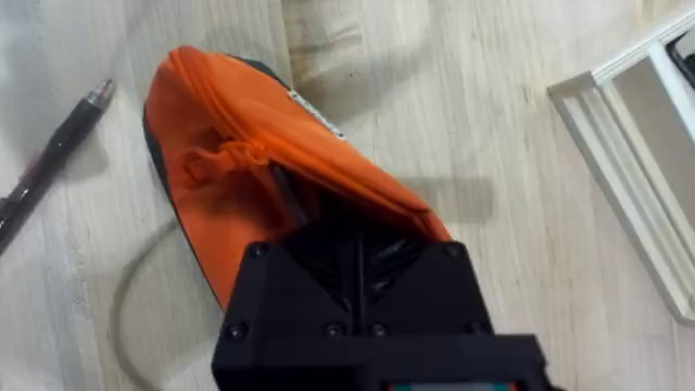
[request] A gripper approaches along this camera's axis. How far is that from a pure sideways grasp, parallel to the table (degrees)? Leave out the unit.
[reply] 85
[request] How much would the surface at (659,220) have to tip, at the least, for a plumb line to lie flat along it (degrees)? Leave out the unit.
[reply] 74
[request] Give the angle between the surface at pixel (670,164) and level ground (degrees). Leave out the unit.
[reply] 84
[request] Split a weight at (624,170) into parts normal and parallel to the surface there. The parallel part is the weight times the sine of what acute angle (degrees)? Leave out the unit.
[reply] 38
